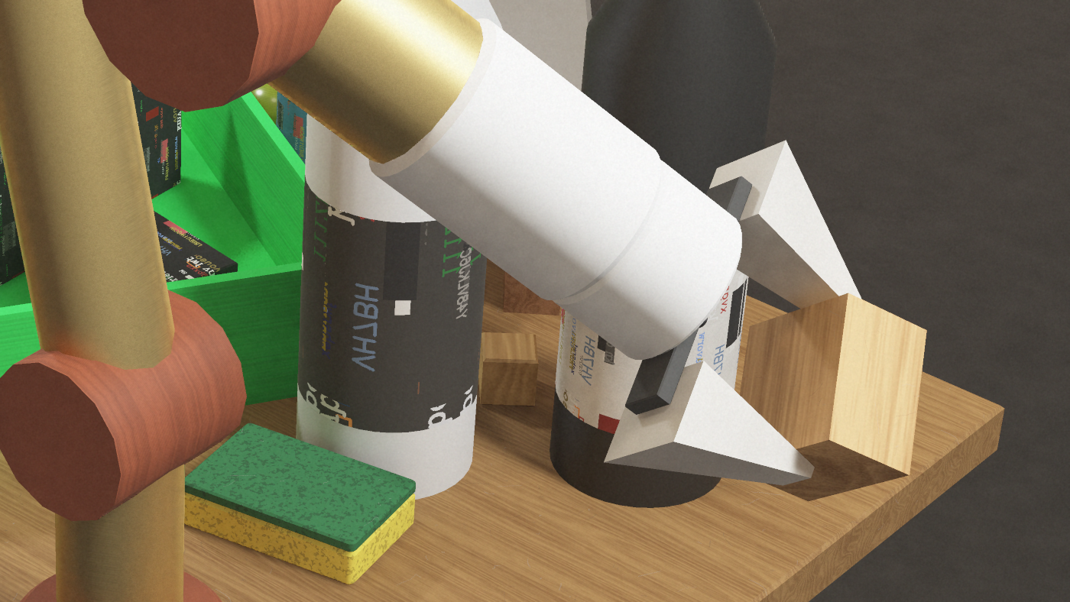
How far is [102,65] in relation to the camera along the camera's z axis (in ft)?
3.690

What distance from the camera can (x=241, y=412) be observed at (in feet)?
3.987

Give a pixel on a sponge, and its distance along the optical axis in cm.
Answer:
(299, 503), 135.5 cm

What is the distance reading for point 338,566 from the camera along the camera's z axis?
1.341 meters

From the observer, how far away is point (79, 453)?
3.825 ft

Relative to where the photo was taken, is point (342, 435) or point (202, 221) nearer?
point (342, 435)

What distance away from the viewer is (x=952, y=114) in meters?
3.835

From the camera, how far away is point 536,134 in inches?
35.08

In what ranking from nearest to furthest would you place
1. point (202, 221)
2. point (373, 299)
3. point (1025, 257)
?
1. point (373, 299)
2. point (202, 221)
3. point (1025, 257)

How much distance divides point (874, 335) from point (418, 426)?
0.459 m

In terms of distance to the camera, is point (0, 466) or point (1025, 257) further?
point (1025, 257)

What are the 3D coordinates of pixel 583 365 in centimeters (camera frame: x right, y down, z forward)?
(2.3, 3.1, 139.3)

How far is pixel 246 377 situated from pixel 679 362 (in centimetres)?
56.4

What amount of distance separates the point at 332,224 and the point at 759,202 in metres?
0.417

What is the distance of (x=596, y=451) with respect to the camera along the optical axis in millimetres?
1408

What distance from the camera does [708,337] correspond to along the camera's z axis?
1.376m

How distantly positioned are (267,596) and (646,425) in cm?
44.4

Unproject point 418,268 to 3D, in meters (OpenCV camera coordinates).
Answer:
(-0.054, -0.015, 1.341)
